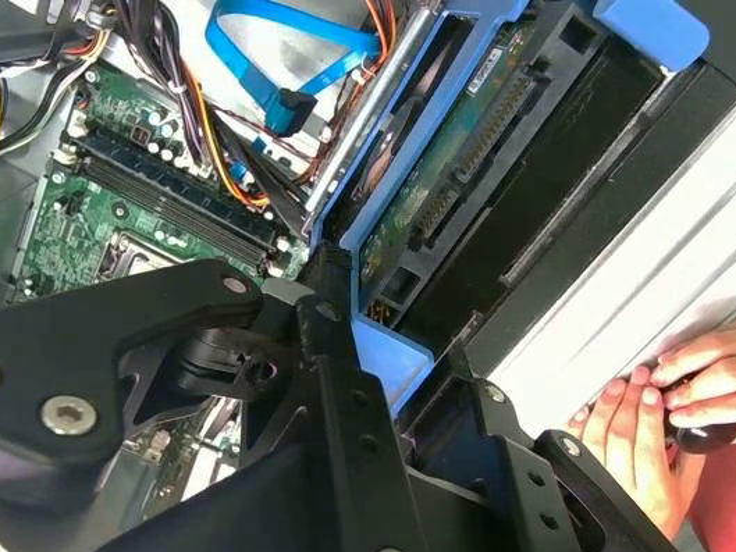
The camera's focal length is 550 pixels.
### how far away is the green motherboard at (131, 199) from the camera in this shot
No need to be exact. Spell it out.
three hundred sixty-five millimetres

